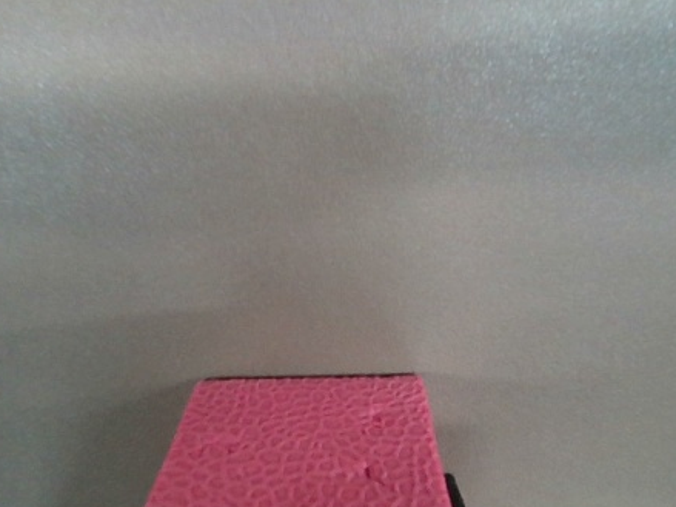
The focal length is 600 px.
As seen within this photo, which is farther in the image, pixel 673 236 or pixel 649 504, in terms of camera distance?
pixel 649 504

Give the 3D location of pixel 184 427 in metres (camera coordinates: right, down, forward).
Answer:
(-0.035, 0.039, 0.133)

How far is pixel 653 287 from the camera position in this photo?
0.15 m

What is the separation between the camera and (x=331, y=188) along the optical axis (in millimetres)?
144

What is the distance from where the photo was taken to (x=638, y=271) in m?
0.15

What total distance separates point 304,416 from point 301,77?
0.255 ft

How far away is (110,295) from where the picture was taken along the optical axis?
15.2 cm

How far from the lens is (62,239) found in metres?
0.15

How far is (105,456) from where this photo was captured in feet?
0.54

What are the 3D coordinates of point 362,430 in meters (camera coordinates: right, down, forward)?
(0.005, 0.039, 0.131)

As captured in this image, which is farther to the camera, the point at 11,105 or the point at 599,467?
the point at 599,467

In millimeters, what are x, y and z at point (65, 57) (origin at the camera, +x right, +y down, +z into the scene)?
(-62, -44, 138)

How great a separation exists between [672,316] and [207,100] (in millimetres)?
129

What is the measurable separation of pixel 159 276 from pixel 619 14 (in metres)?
0.12

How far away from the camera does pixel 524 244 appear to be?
14.8 cm

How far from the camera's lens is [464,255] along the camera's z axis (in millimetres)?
149

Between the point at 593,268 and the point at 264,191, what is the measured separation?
8.5 centimetres

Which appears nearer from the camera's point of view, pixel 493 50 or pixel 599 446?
pixel 493 50

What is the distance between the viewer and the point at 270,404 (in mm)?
142

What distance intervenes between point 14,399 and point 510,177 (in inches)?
5.61

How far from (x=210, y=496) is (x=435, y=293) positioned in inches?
2.87
